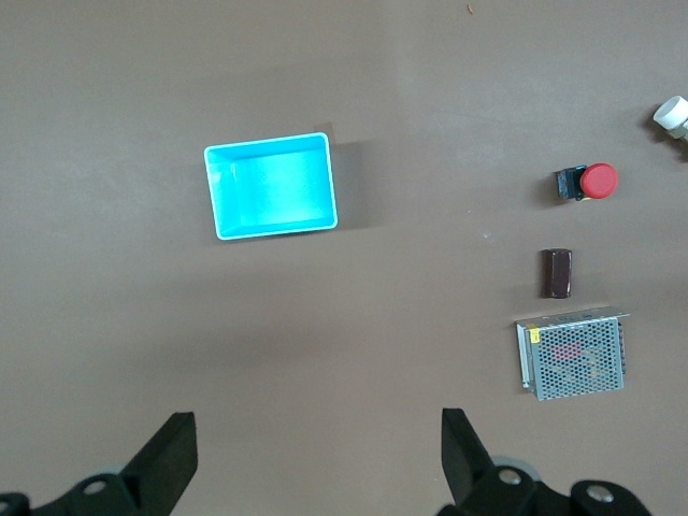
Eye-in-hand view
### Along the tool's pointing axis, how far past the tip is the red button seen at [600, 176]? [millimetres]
around 303 millimetres

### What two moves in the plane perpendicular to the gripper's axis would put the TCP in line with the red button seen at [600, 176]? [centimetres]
right: 28.8 centimetres, up: 13.1 centimetres

